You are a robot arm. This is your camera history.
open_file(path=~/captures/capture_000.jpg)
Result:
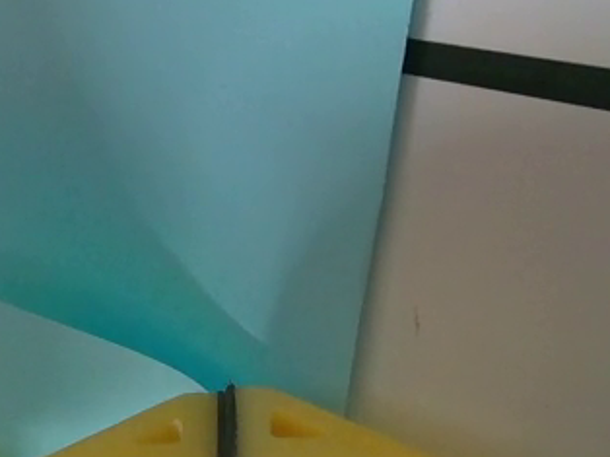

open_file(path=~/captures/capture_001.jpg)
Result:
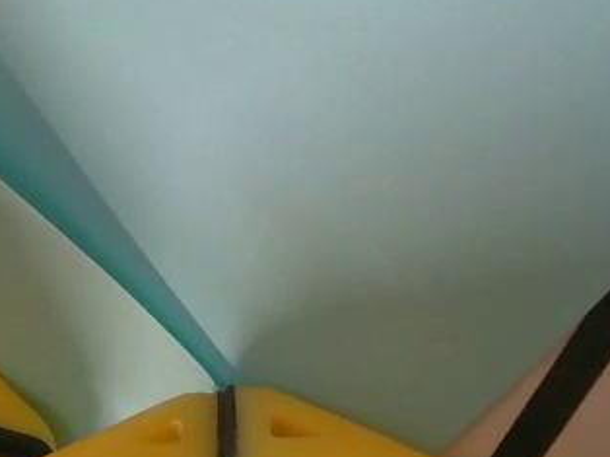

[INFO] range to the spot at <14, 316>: 111 mm
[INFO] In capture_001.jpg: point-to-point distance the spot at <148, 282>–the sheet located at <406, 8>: 48 mm
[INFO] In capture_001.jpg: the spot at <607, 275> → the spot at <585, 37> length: 22 mm
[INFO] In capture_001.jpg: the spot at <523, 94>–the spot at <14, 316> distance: 78 mm
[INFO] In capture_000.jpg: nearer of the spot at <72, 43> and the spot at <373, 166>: the spot at <373, 166>
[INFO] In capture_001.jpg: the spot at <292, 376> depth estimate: 94 mm
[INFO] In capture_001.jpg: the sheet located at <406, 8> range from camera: 79 mm
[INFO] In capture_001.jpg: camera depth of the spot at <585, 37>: 73 mm
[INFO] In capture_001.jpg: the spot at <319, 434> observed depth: 81 mm
